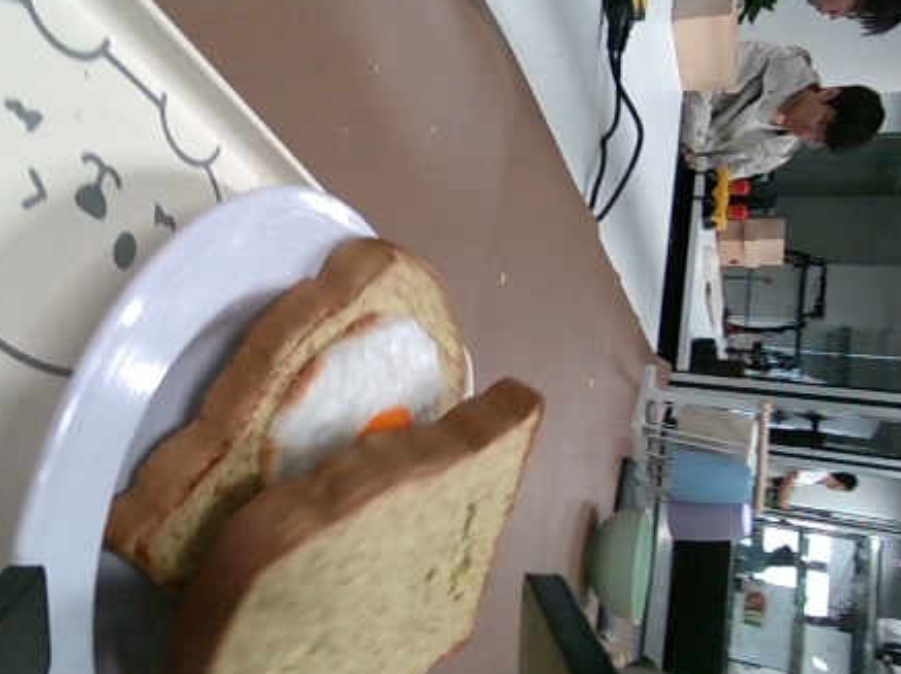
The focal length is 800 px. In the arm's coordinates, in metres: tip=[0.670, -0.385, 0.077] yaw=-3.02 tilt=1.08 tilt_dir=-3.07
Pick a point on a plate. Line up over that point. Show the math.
Plate: at (116, 409)
Where the gripper would land: (103, 567)
Error right in the picture ≈ 0.005 m
Error up in the picture ≈ 0.038 m
Picture right, in the arm's axes = (cos(yaw), sin(yaw)) = (cos(-3.02), sin(-3.02)) = (-0.993, -0.121)
Picture up, in the arm's axes = (-sin(yaw), cos(yaw)) = (0.121, -0.993)
Move = error right * picture right + error up * picture up = 0.005 * (-0.993, -0.121) + 0.038 * (0.121, -0.993) = (0.000, -0.038) m
Target = tip + move = (0.670, -0.385) + (0.000, -0.038) = (0.670, -0.423) m
Length of the move = sqrt(0.000^2 + (-0.038)^2) = 0.038 m
Lined up to begin with (within 0.02 m)? 0.038 >= 0.02, so no
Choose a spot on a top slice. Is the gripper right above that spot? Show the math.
Top slice: at (353, 615)
Where the gripper would land: (103, 567)
Error right in the picture ≈ 0.070 m
Error up in the picture ≈ -0.039 m
Picture right, in the arm's axes = (cos(yaw), sin(yaw)) = (cos(-3.02), sin(-3.02)) = (-0.993, -0.121)
Picture up, in the arm's axes = (-sin(yaw), cos(yaw)) = (0.121, -0.993)
Move = error right * picture right + error up * picture up = 0.070 * (-0.993, -0.121) + (-0.039) * (0.121, -0.993) = (-0.074, 0.030) m
Target = tip + move = (0.670, -0.385) + (-0.074, 0.030) = (0.596, -0.355) m
Length of the move = sqrt((-0.074)^2 + 0.030^2) = 0.080 m
Lined up (within 0.02 m)? 0.080 >= 0.02, so no
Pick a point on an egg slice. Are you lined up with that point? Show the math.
Egg slice: at (363, 388)
Where the gripper would land: (103, 567)
Error right in the picture ≈ 0.097 m
Error up in the picture ≈ 0.024 m
Picture right, in the arm's axes = (cos(yaw), sin(yaw)) = (cos(-3.02), sin(-3.02)) = (-0.993, -0.121)
Picture up, in the arm's axes = (-sin(yaw), cos(yaw)) = (0.121, -0.993)
Move = error right * picture right + error up * picture up = 0.097 * (-0.993, -0.121) + 0.024 * (0.121, -0.993) = (-0.093, -0.036) m
Target = tip + move = (0.670, -0.385) + (-0.093, -0.036) = (0.577, -0.421) m
Length of the move = sqrt((-0.093)^2 + (-0.036)^2) = 0.100 m
Lined up (within 0.02 m)? 0.100 >= 0.02, so no
